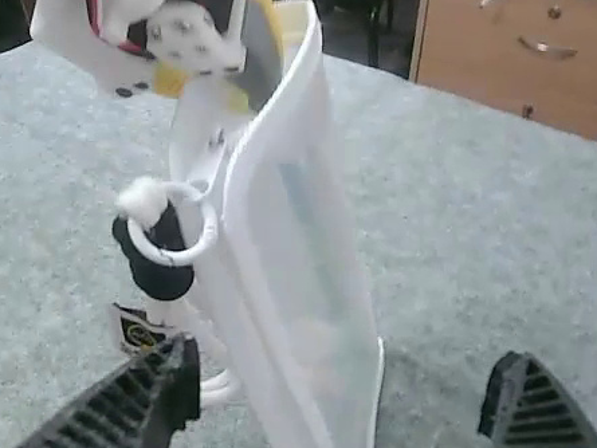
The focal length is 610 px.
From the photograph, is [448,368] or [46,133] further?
[46,133]

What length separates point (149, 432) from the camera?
100mm

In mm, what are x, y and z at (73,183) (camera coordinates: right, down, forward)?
(-192, -35, 506)

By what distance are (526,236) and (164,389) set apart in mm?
404

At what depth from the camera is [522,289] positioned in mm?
428

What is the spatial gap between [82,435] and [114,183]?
43.5 centimetres

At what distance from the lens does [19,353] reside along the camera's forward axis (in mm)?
379

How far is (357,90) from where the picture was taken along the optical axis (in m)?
0.616

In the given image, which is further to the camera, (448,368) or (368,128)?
(368,128)

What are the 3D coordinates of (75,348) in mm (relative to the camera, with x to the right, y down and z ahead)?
(-144, 81, 382)

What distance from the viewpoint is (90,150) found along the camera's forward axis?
1.764 feet

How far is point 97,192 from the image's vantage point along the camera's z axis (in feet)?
1.629

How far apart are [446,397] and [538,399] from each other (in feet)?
0.897

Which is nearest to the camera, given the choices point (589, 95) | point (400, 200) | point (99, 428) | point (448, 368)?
point (99, 428)

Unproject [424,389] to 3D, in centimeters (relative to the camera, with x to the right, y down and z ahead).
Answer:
(7.4, 9.8, 36.8)

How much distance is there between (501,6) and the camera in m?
1.343

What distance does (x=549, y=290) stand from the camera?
427 mm

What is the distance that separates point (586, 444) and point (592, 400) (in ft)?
1.004

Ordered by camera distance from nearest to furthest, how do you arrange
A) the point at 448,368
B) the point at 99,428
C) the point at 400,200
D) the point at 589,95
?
1. the point at 99,428
2. the point at 448,368
3. the point at 400,200
4. the point at 589,95

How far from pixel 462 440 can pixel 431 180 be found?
230mm

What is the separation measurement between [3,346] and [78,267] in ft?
0.255

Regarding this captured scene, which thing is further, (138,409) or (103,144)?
(103,144)

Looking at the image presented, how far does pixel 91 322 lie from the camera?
39.8 centimetres
